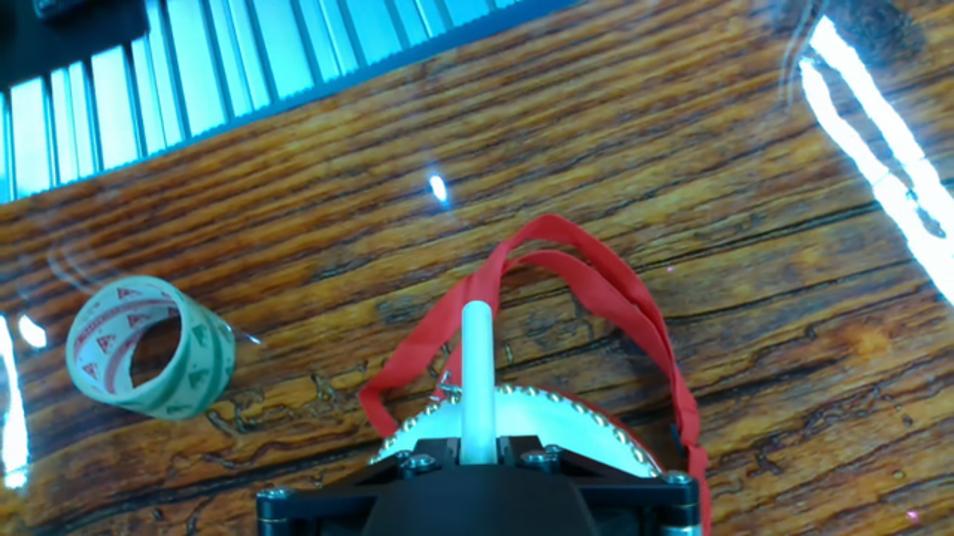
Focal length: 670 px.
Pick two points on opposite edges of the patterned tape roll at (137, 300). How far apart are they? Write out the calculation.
Real size ≈ 7.9 cm
Edges: (123, 406), (180, 292)
Size in pixels = √((180 - 123)² + (406 - 292)²) = 127 px
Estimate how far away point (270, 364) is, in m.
0.485
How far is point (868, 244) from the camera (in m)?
0.450
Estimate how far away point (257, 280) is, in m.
0.512
